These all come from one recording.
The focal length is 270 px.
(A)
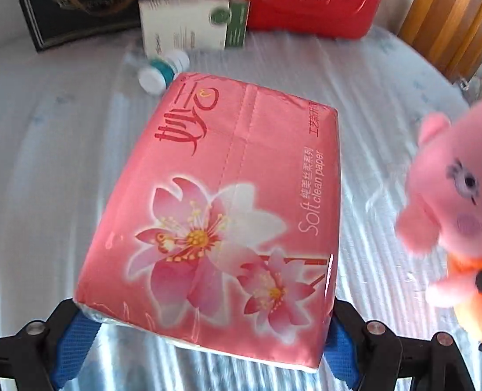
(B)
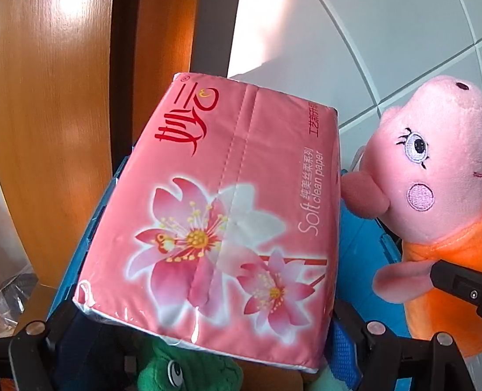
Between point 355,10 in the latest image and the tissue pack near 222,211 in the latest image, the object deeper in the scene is point 355,10 in the latest image.
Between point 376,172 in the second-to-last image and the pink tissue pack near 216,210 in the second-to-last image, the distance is 25.0 centimeters.
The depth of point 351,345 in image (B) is 6.9 centimeters.
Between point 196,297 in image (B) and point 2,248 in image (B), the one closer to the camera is point 196,297 in image (B).
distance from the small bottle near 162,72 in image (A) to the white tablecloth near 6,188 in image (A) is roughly 20.6 centimeters
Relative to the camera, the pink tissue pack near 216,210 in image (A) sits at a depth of 9.0 centimeters.
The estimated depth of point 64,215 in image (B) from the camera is 48.4 centimeters.
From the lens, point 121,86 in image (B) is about 38.9 centimeters away.
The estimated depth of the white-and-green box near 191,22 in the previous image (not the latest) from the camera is 28.4 centimeters.
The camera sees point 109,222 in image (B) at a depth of 8.4 centimeters.
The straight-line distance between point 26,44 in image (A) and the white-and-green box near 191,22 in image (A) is 33.7 centimeters.
